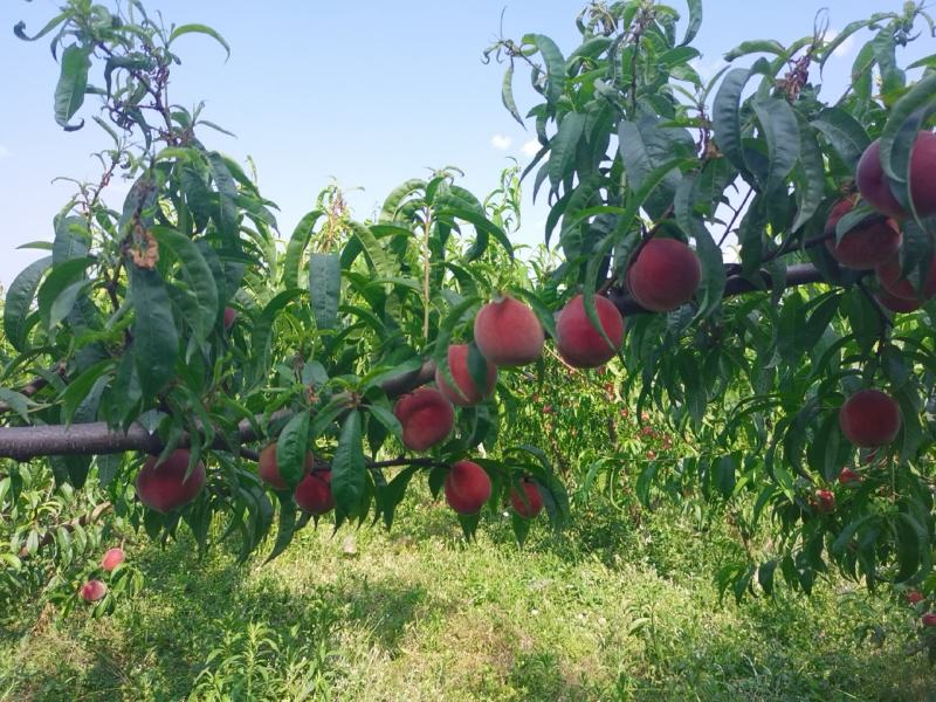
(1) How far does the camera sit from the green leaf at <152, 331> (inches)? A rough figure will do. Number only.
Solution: 34
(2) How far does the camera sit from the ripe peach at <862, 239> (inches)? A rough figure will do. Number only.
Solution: 35
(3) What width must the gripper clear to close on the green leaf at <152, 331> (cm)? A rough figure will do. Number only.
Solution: 4
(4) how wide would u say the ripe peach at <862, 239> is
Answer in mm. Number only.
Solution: 69
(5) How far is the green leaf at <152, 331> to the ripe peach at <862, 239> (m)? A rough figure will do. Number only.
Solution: 0.65
